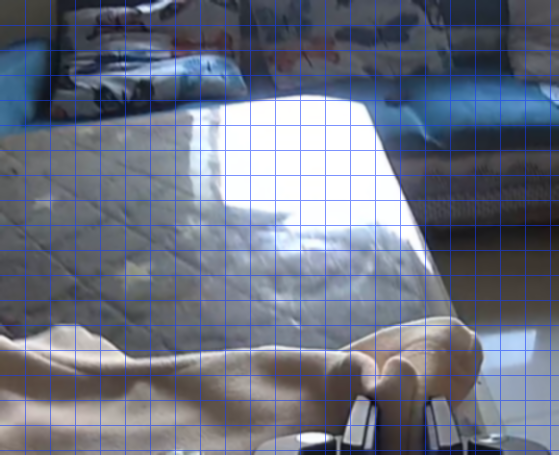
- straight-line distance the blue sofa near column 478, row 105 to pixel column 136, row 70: 98.7 centimeters.
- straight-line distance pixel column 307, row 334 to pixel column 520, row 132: 131.7 centimeters.
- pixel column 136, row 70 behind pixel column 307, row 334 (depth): 142.8 centimeters.
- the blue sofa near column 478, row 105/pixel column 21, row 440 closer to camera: Pixel column 21, row 440.
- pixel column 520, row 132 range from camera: 141.2 centimeters.
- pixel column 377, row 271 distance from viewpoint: 31.3 centimeters.
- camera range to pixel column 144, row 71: 169.4 centimeters.
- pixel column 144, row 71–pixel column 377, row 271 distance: 153.2 centimeters.
